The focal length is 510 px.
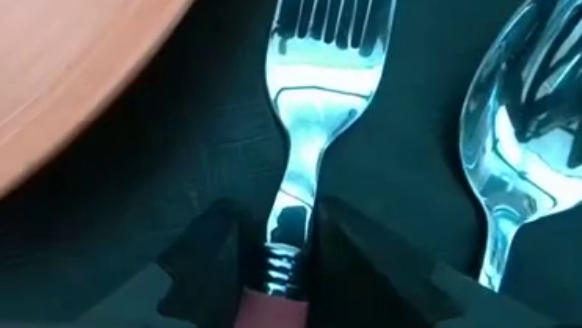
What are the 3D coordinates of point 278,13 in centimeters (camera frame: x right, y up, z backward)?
(-0.3, 3.5, -11.5)

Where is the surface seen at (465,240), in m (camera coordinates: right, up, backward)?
(0.035, -0.016, -0.111)

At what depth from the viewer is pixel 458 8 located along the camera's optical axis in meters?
0.118

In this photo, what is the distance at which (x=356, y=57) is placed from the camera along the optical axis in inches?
4.47

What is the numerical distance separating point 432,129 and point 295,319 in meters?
0.050

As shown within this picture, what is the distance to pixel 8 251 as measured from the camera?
110mm

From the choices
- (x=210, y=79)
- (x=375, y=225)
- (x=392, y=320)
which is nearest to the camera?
(x=392, y=320)

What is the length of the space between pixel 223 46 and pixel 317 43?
0.022 metres

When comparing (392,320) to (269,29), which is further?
(269,29)

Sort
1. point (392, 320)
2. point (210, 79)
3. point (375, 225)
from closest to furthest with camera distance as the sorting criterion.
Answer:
point (392, 320) < point (375, 225) < point (210, 79)

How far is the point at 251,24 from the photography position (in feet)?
0.378

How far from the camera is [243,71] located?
11.4cm

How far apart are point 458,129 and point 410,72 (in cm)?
1.6

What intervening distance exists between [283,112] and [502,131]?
4.6cm

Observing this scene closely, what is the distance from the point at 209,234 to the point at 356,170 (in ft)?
0.132

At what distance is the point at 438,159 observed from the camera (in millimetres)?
113

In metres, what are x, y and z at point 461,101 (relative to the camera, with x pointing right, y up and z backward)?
(0.037, 0.014, -0.115)

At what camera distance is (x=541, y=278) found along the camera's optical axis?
0.111 m

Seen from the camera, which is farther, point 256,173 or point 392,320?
point 256,173

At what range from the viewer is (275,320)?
0.348ft

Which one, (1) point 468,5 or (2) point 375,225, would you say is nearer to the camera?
(2) point 375,225

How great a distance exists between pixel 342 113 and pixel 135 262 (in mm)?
56

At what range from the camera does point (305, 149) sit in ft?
0.362
